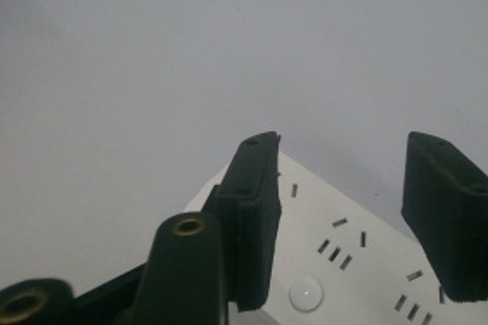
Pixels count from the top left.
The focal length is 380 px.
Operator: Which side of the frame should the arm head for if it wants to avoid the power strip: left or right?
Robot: left
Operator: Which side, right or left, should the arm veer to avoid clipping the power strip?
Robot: left
